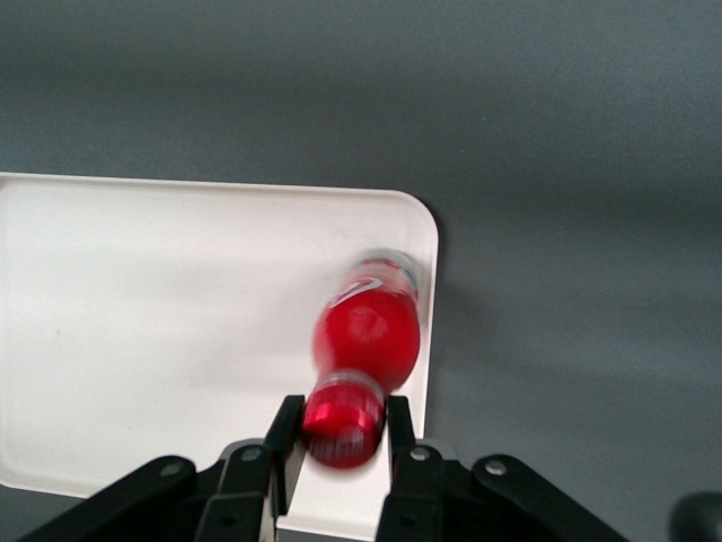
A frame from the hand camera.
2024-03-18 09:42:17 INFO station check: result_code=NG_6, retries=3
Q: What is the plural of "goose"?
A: Geese
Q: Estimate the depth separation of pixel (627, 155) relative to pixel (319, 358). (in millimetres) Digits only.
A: 115
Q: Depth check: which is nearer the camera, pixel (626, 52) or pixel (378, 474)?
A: pixel (626, 52)
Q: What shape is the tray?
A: Rectangular with rounded corners
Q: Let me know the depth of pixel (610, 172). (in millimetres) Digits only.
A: 294
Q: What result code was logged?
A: The logged result code is NG_6.
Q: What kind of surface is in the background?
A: A plain dark grey surface
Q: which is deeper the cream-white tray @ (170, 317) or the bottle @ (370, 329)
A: cream-white tray
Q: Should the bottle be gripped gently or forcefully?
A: Gently
